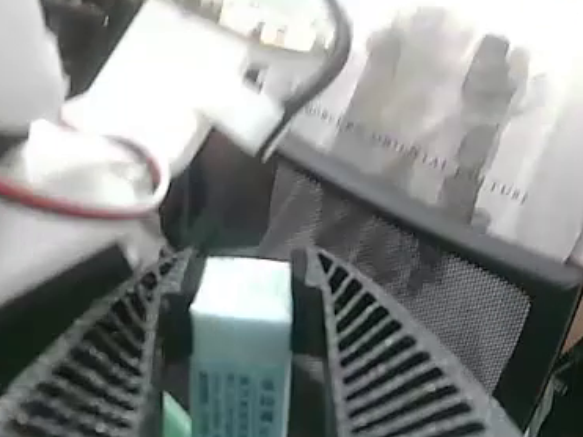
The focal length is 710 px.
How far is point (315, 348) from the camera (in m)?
0.118
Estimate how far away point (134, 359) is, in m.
0.102
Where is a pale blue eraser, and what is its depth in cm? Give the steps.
Pixel: (241, 308)
Edge pixels: (190, 408), (288, 408)
Span in pixels = 288 - 190 = 98 px
True span ≈ 1.7 cm
Depth = focal length · true span / span in pixels = 710 · 1.7 / 98 = 12.3 cm
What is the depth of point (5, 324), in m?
0.135
